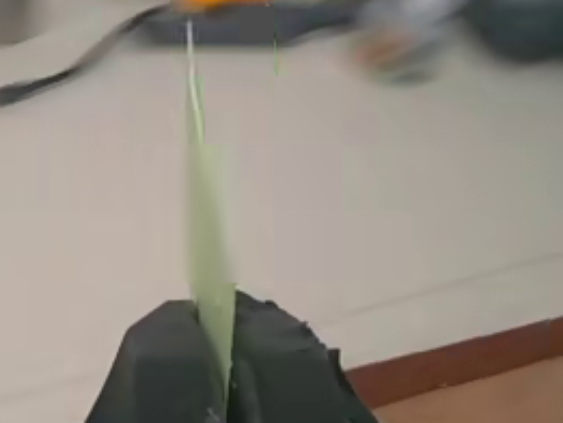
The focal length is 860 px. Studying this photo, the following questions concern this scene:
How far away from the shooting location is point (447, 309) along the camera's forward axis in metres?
0.398

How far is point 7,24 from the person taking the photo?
513mm

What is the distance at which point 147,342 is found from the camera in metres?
0.082

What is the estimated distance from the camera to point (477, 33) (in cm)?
74.3

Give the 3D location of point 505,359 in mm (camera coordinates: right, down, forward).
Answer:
(88, 60, 354)

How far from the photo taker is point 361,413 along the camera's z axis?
0.244ft

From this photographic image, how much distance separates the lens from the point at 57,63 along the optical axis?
51.4 centimetres

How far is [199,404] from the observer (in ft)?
0.236

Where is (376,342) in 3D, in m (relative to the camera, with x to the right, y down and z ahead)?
(0.038, 0.055, 0.363)

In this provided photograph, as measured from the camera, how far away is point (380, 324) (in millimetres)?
375

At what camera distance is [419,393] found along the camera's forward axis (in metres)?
0.322
